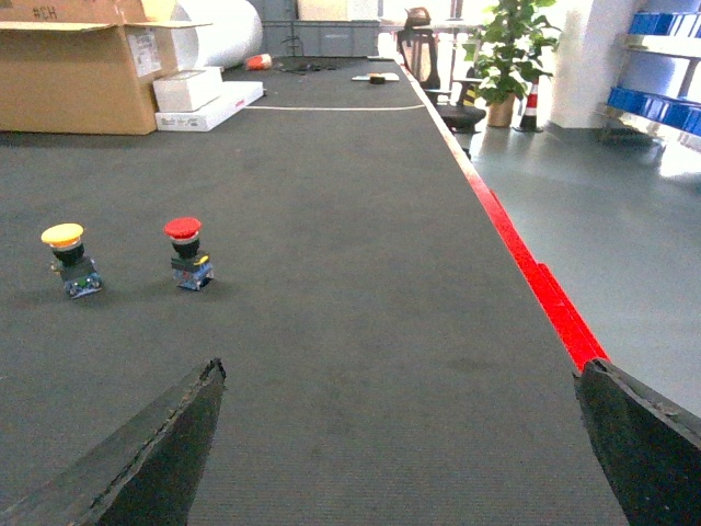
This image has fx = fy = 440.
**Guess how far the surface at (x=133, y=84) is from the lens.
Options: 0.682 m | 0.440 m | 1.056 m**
1.056 m

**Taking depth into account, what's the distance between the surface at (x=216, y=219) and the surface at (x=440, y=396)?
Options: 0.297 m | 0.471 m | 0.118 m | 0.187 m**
0.471 m

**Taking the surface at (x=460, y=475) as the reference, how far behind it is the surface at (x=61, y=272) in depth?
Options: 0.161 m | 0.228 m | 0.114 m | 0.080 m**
0.161 m

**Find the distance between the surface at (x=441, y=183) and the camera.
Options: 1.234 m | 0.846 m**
0.846 m

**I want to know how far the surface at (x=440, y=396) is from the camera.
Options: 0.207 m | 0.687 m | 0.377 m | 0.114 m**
0.377 m

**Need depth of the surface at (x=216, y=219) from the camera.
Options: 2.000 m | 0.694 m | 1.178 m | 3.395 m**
0.694 m

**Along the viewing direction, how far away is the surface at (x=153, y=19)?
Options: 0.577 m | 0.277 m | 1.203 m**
1.203 m

